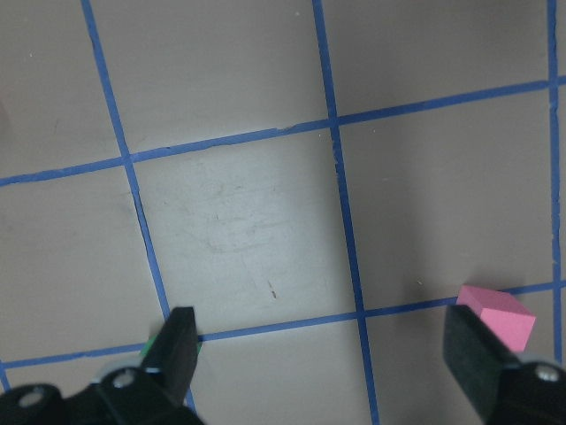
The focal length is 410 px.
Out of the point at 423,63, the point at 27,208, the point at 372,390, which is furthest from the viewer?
the point at 372,390

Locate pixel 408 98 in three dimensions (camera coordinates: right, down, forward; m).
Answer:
(0.128, -0.123, 0.450)

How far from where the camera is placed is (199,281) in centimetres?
50.8

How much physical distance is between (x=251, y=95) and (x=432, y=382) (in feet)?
1.394

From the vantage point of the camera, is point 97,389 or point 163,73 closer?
point 97,389

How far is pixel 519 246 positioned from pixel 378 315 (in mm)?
185

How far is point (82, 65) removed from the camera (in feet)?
1.477

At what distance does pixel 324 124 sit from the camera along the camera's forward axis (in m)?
0.459

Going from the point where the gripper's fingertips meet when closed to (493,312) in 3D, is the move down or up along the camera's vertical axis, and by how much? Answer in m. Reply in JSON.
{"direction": "down", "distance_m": 0.070}

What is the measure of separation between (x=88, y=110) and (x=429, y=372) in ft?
1.707

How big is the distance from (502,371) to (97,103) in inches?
18.60

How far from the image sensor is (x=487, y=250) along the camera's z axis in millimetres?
490

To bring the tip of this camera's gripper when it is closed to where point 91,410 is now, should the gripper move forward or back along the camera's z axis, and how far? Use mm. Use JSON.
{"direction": "back", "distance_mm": 65}

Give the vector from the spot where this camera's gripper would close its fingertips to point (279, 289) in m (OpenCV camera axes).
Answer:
(-0.024, 0.058, 0.350)

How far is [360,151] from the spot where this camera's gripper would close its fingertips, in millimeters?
331

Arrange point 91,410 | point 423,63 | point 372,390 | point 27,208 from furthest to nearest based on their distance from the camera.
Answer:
point 372,390
point 27,208
point 423,63
point 91,410

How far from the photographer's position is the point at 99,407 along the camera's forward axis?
0.091 m

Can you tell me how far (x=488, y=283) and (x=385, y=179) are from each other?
0.183 m

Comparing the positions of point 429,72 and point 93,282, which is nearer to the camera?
point 429,72

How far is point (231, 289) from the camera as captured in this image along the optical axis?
51.0 cm

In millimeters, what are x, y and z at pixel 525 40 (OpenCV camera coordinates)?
(248, -180, 433)

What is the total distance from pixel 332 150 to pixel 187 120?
0.166 metres

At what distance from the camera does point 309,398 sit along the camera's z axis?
0.545 meters

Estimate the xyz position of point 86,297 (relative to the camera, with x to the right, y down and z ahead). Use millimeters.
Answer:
(-256, 108, 517)

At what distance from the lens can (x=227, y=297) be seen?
0.513m

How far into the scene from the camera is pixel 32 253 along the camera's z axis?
50.4 cm

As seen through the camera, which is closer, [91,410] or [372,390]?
[91,410]
